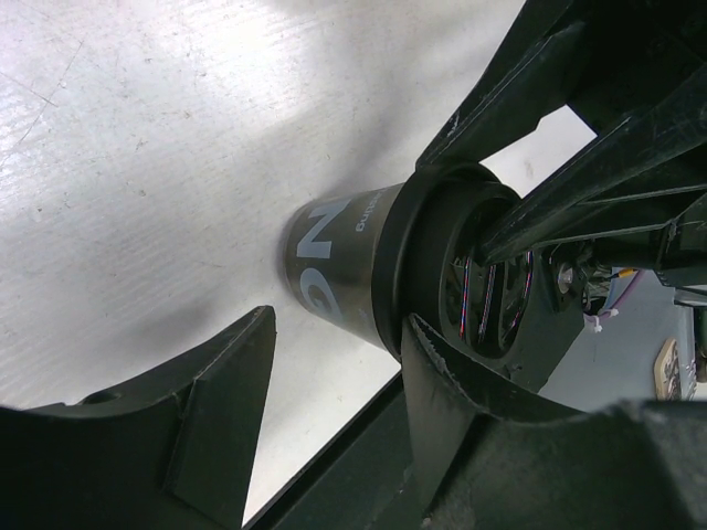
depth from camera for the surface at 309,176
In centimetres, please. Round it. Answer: 24 centimetres
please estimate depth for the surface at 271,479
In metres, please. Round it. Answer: 0.24 metres
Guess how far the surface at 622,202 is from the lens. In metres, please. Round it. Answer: 0.16 metres
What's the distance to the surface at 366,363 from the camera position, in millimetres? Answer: 276 millimetres
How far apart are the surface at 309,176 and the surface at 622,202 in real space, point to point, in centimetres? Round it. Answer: 15 centimetres
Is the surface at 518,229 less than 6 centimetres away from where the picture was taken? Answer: no
